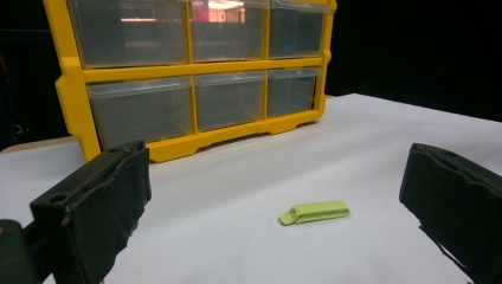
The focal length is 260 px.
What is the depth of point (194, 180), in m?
0.290
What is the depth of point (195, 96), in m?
0.342
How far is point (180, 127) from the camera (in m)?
0.346
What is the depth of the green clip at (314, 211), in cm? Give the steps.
Real span: about 6.4 cm
Edges: (279, 217), (347, 206)
Span in the image = sqrt((347 - 279)^2 + (217 - 206)^2) = 69 px
Depth = focal length * real span / span in the image = 260 * 6.4 / 69 = 24.1 cm
